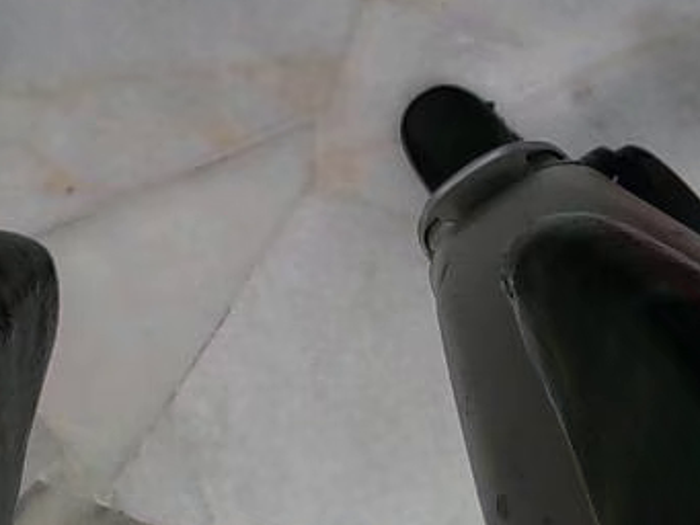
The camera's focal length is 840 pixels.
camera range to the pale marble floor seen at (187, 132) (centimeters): 62.0
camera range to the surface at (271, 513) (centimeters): 67.7
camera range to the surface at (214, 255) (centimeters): 63.9
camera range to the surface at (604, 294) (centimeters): 8.8
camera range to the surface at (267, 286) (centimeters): 64.1
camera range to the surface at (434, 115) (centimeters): 59.2
